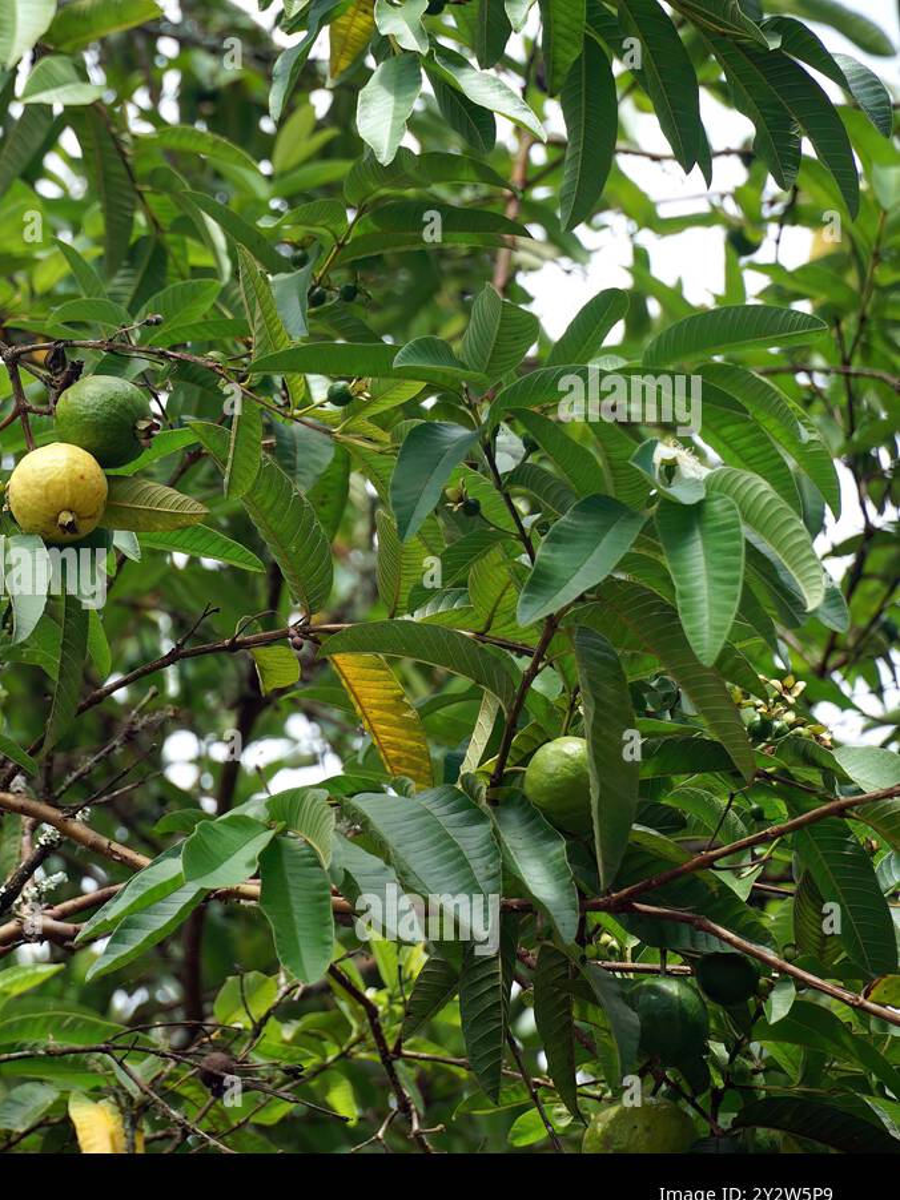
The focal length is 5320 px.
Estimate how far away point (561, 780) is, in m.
2.900
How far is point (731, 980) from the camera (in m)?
2.901
